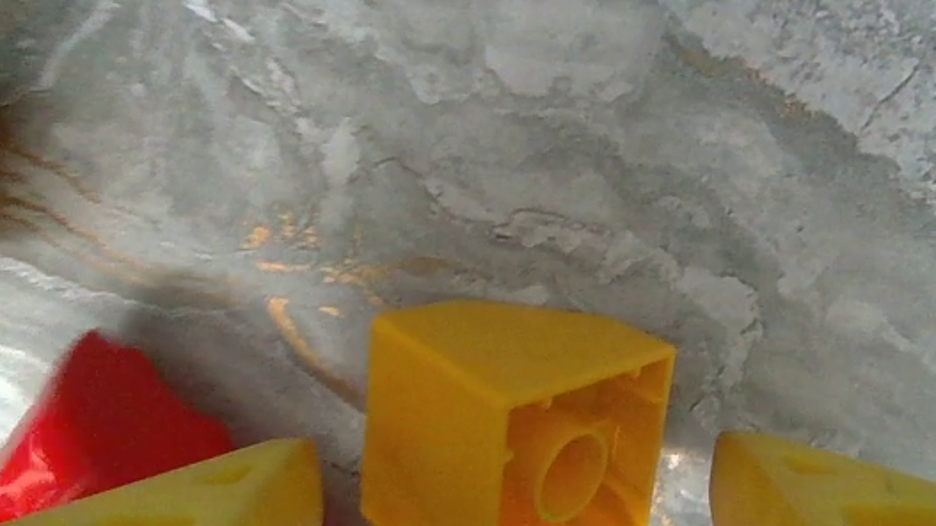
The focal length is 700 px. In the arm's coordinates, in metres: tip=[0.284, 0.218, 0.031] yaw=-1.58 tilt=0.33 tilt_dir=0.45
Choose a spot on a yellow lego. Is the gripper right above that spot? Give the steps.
Yellow lego: pixel (475, 454)
Spot straight below the gripper: (518, 469)
Gap right in the image ~ -0.003 m
Gap up in the image ~ 0.010 m
Image right, in the arm's axes = (cos(yaw), sin(yaw)) = (cos(-1.58), sin(-1.58)) = (-0.009, -1.000)
Image up, in the arm's axes = (-sin(yaw), cos(yaw)) = (1.000, -0.009)
Move = gap right * image right + gap up * image up = -0.003 * (-0.009, -1.000) + 0.010 * (1.000, -0.009) = (0.010, 0.003) m
Target = tip + move = (0.284, 0.218) + (0.010, 0.003) = (0.294, 0.221) m
Length of the move = sqrt(0.010**2 + 0.003**2) = 0.010 m
Lined up (within 0.02 m)? 0.010 < 0.02, so yes
